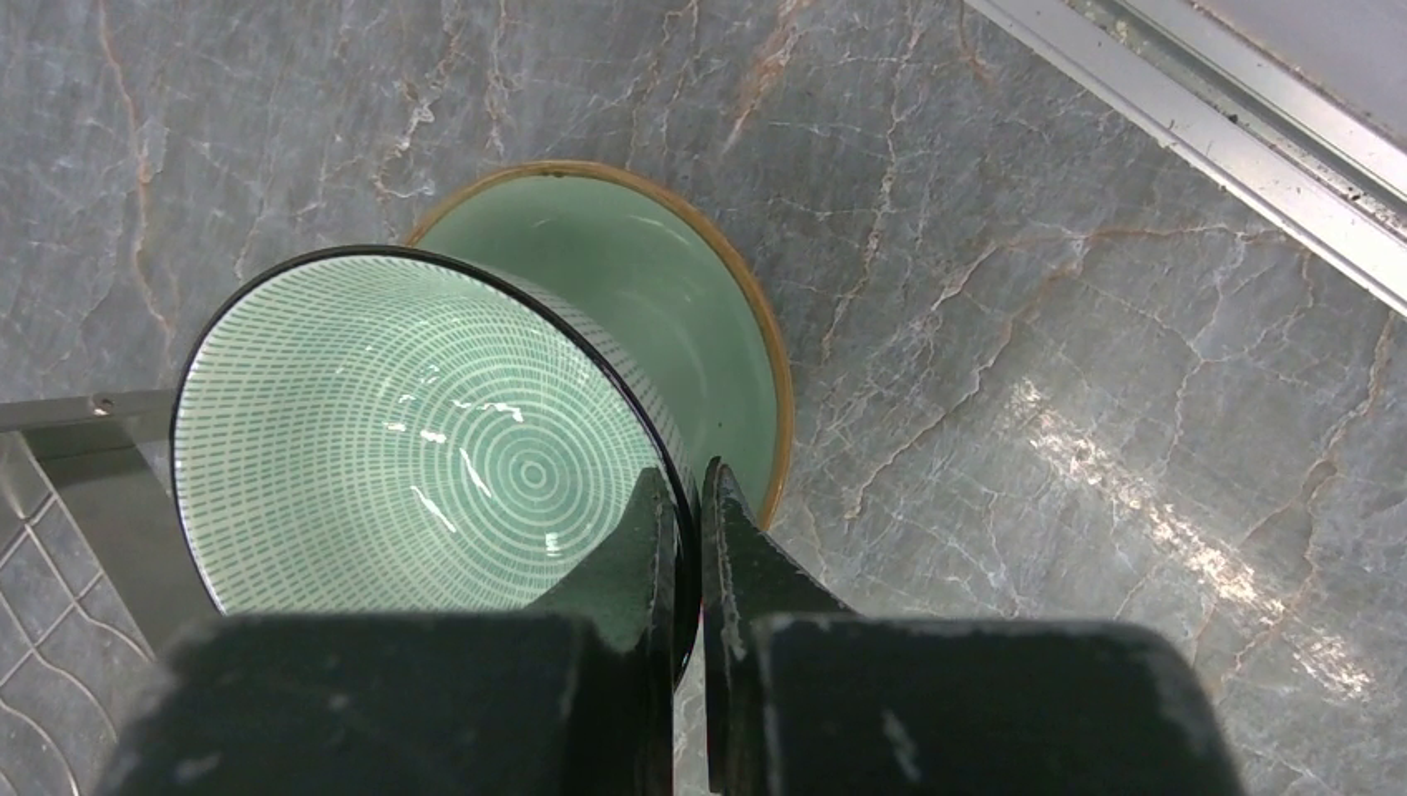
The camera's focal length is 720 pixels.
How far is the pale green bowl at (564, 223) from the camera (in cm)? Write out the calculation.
Actual span ≈ 8.7 cm
Edges: (489, 177), (792, 417)
Span in the image = sqrt((792 - 489)^2 + (417 - 177)^2) = 387 px
Depth = focal length * actual span / span in the image = 720 * 8.7 / 387 = 16.2 cm
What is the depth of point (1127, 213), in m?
0.184
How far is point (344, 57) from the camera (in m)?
0.262
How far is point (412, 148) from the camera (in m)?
0.256
